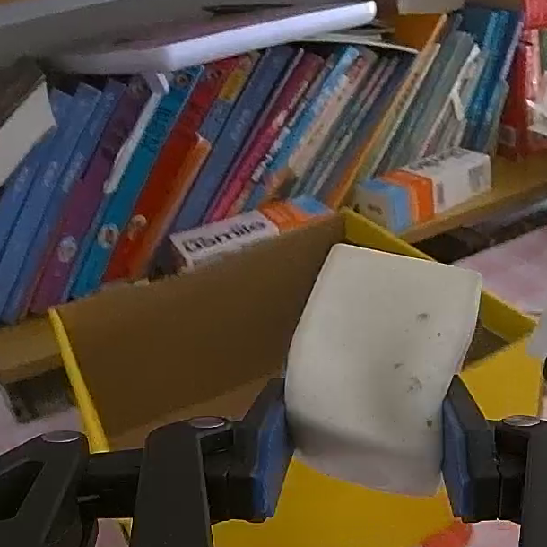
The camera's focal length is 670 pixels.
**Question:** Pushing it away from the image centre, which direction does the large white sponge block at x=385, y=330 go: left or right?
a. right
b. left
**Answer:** a

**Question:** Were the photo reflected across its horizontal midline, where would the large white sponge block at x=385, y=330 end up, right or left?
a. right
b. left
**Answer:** a

